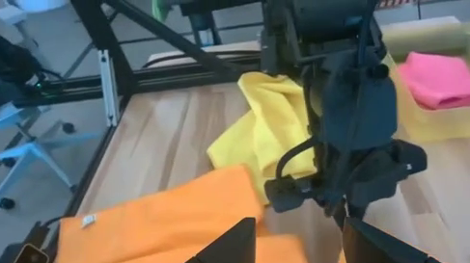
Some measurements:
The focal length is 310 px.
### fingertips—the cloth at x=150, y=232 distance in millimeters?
My estimate: 380 millimeters.

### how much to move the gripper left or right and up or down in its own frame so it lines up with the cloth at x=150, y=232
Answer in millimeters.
It's 180 millimeters to the left and 174 millimeters down.

